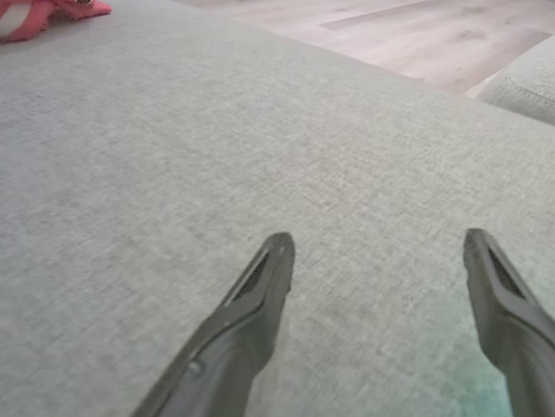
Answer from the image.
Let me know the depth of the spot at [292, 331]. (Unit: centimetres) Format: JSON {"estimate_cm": 10.6}
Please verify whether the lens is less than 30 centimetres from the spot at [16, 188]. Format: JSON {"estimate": true}
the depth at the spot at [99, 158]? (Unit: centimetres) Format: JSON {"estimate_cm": 17.5}
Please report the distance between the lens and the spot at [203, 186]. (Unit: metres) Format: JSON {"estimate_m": 0.157}
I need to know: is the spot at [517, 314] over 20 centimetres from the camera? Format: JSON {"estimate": false}
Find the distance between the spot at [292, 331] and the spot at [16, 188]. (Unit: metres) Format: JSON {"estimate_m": 0.112}
